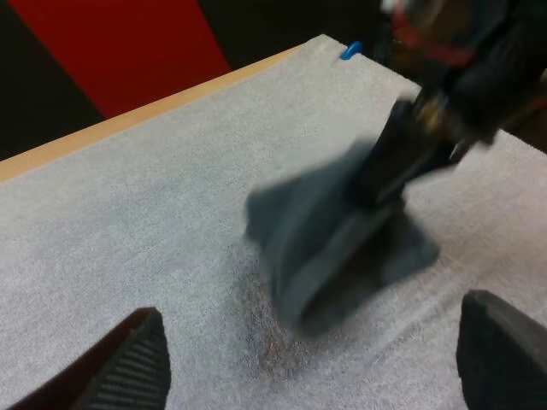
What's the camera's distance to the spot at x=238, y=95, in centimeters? approx. 67.0 centimeters
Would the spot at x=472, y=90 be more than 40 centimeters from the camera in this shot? no
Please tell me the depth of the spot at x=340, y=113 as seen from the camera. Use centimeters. approx. 66.1 centimeters
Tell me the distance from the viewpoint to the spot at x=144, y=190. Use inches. approx. 22.2 inches
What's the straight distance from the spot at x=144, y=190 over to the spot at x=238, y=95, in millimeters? approx. 190 millimeters
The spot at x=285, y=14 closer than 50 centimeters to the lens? no
